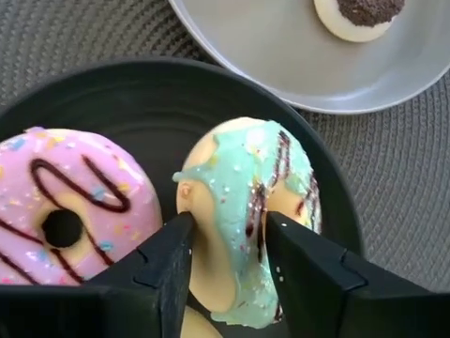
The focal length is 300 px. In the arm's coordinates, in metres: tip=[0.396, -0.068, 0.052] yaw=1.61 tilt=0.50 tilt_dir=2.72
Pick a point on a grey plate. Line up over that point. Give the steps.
Grey plate: pixel (332, 75)
Where the gripper would land: (220, 225)
Error right in the picture ≈ 0.084 m
Error up in the picture ≈ 0.083 m
Picture right, in the arm's axes = (cos(yaw), sin(yaw)) = (cos(1.61), sin(1.61)) = (-0.039, 0.999)
Picture up, in the arm's axes = (-sin(yaw), cos(yaw)) = (-0.999, -0.039)
Move = error right · picture right + error up · picture up = 0.084 · (-0.039, 0.999) + 0.083 · (-0.999, -0.039) = (-0.086, 0.081) m
Target = tip + move = (0.396, -0.068) + (-0.086, 0.081) = (0.310, 0.013) m
Distance to move = √((-0.086)² + 0.081²) = 0.118 m
Lined up to begin with (within 0.02 m)? 0.118 ≥ 0.02, so no
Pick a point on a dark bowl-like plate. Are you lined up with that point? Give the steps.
Dark bowl-like plate: pixel (150, 102)
Where the gripper would land: (220, 225)
Error right in the picture ≈ -0.022 m
Error up in the picture ≈ 0.058 m
Picture right, in the arm's axes = (cos(yaw), sin(yaw)) = (cos(1.61), sin(1.61)) = (-0.039, 0.999)
Picture up, in the arm's axes = (-sin(yaw), cos(yaw)) = (-0.999, -0.039)
Move = error right · picture right + error up · picture up = -0.022 · (-0.039, 0.999) + 0.058 · (-0.999, -0.039) = (-0.057, -0.024) m
Target = tip + move = (0.396, -0.068) + (-0.057, -0.024) = (0.339, -0.092) m
Distance to move = √((-0.057)² + (-0.024)²) = 0.062 m
Lined up (within 0.02 m)? 0.062 ≥ 0.02, so no
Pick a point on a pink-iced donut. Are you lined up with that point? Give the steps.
Pink-iced donut: pixel (52, 170)
Where the gripper would land: (220, 225)
Error right in the picture ≈ -0.060 m
Error up in the picture ≈ 0.020 m
Picture right, in the arm's axes = (cos(yaw), sin(yaw)) = (cos(1.61), sin(1.61)) = (-0.039, 0.999)
Picture up, in the arm's axes = (-sin(yaw), cos(yaw)) = (-0.999, -0.039)
Move = error right · picture right + error up · picture up = -0.060 · (-0.039, 0.999) + 0.020 · (-0.999, -0.039) = (-0.018, -0.061) m
Target = tip + move = (0.396, -0.068) + (-0.018, -0.061) = (0.378, -0.129) m
Distance to move = √((-0.018)² + (-0.061)²) = 0.064 m
Lined up (within 0.02 m)? 0.064 ≥ 0.02, so no
